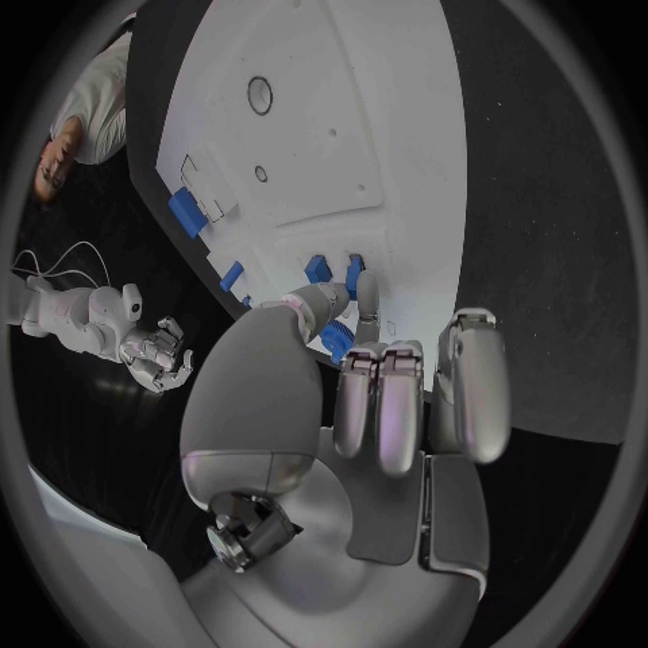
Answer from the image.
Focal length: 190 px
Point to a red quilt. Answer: Not in frame.
